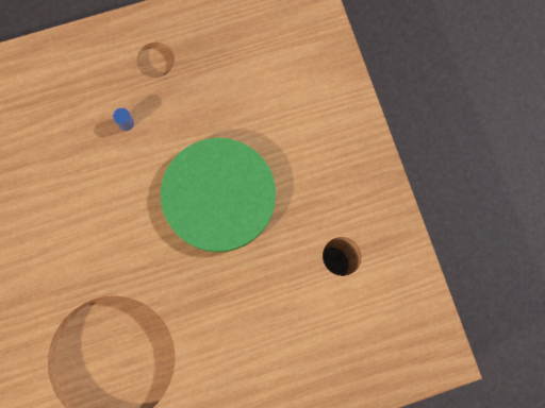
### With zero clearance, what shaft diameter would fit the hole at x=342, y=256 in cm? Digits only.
1.5

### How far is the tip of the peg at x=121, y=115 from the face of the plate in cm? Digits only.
1.0

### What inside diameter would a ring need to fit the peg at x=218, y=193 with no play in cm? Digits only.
4.4

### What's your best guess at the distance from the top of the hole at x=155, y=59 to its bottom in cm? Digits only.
0.4

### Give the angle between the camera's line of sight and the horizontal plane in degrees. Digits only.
80

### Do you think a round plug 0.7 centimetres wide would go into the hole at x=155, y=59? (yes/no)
yes

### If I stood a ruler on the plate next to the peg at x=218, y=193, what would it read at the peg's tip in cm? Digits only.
0.6

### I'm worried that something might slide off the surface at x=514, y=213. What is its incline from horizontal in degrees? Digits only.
0

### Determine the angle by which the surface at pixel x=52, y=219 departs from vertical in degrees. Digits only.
90

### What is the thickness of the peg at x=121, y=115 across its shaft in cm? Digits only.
0.6

